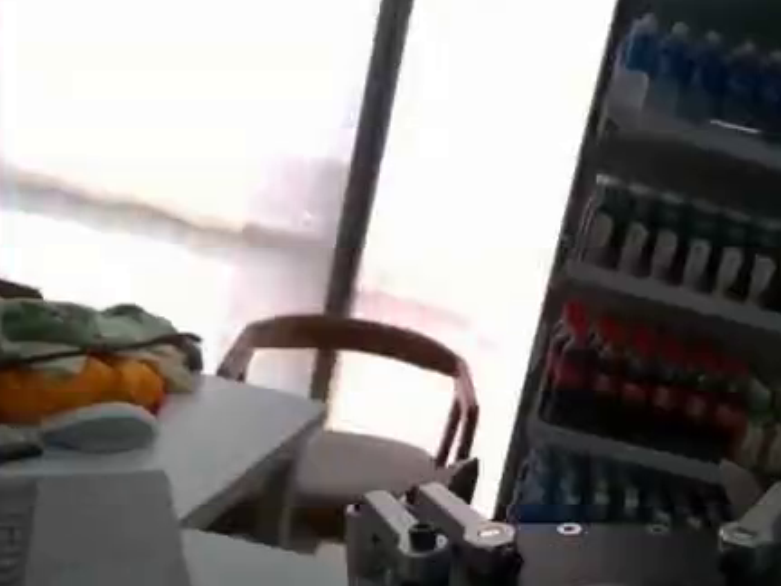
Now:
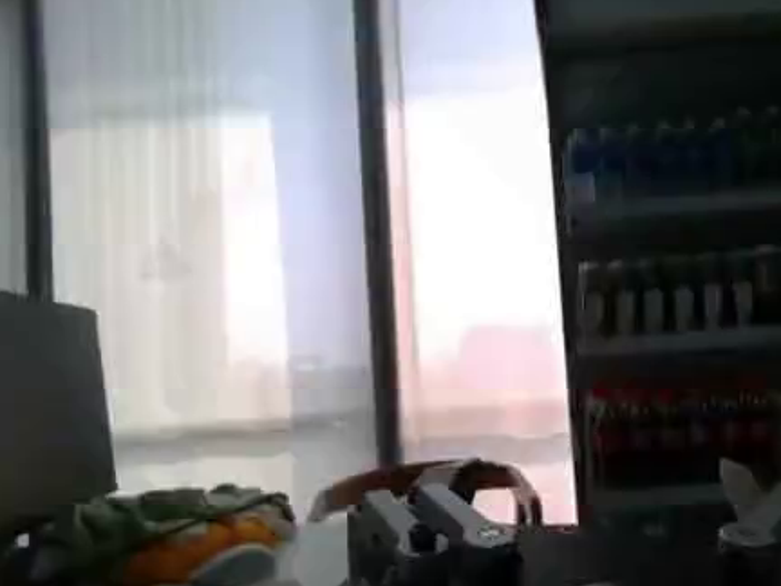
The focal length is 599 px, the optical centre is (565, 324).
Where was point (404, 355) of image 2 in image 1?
[381, 200]
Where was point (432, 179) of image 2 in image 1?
[468, 12]
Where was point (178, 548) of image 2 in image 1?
[39, 383]
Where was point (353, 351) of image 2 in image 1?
[328, 178]
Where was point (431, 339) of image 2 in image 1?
[415, 192]
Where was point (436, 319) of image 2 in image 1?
[427, 173]
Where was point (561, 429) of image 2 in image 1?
[523, 337]
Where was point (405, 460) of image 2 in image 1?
[354, 312]
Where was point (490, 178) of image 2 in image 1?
[534, 33]
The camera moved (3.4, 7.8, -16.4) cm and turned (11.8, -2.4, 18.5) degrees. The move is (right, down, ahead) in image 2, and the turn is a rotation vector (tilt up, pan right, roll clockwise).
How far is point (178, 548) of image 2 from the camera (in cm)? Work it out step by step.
In image 1: (39, 383)
Lens distortion: small
With the camera's turn undone = (39, 383) rotated by (-11.8, 2.4, -18.5) degrees = (113, 675)
Shift in y = 675 - 548 = 127 px
Pixels from centre = 675 - 324 = 351 px
Depth = (focal length * move down - pixels from centre * move ahead) / shift = (599 * 7.8 - 351 * (-16.4)) / 127 = (4672.2 - (-5756.4)) / 127 = 10428.6 / 127 = 82.1 cm
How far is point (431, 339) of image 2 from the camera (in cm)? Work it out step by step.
In image 1: (415, 192)
Lens distortion: small
With the camera's turn undone = (415, 192) rotated by (-11.8, 2.4, -18.5) degrees = (430, 365)
Shift in y = 365 - 339 = 26 px
Pixels from centre = 365 - 324 = 41 px
Depth = (focal length * move down - pixels from centre * move ahead) / shift = (599 * 7.8 - 41 * (-16.4)) / 26 = (4672.2 - (-672.4)) / 26 = 5344.6 / 26 = 205.6 cm
